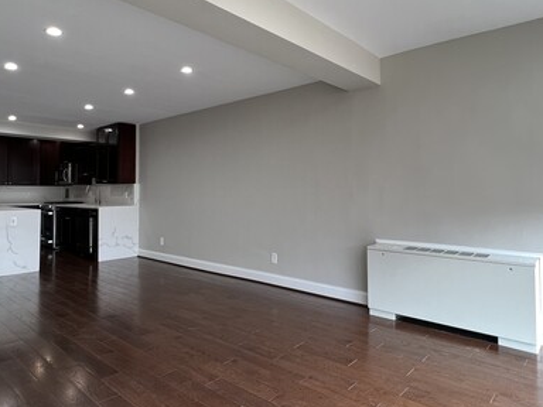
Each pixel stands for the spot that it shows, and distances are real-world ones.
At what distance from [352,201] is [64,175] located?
21.3 ft

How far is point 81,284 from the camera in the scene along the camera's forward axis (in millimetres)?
4661

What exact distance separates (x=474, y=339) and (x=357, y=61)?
2426 millimetres

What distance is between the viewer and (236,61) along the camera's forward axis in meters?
3.49

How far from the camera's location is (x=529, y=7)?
253 cm

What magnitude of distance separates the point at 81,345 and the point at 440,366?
8.26 feet

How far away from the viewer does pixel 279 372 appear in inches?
96.0

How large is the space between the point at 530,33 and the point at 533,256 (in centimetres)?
167

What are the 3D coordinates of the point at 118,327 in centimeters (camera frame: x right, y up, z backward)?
(-128, -102, -322)

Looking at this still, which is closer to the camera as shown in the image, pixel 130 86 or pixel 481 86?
pixel 481 86

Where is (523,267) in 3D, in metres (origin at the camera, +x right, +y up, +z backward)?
(1.78, -0.44, -2.66)

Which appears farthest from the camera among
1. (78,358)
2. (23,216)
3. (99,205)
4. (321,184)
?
(99,205)

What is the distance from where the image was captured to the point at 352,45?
3.14 metres

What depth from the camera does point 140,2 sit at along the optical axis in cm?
203

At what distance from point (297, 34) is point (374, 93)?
1.35 meters

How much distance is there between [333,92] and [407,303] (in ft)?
7.24

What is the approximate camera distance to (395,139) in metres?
3.49

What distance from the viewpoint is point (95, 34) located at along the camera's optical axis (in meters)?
2.87

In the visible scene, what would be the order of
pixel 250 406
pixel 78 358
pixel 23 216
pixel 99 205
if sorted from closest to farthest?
1. pixel 250 406
2. pixel 78 358
3. pixel 23 216
4. pixel 99 205

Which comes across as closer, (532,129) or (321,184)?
(532,129)

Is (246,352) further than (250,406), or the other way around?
(246,352)

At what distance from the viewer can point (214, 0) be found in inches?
79.0

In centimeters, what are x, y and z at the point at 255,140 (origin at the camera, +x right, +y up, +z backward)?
(-20, 82, -475)
